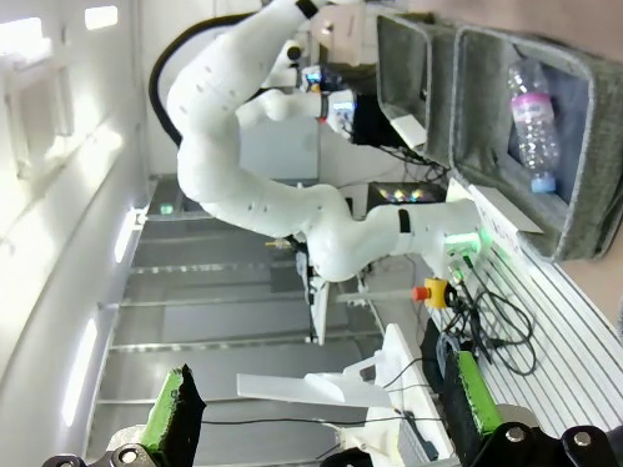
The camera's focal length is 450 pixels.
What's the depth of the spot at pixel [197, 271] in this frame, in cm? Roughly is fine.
437 cm

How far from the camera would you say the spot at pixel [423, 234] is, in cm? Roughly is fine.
98 cm

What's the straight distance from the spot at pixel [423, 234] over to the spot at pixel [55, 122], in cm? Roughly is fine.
307 cm

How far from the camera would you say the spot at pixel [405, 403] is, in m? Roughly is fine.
1.15 m

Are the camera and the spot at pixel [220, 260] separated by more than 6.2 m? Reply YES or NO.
NO

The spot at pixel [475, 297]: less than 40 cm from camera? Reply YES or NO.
NO

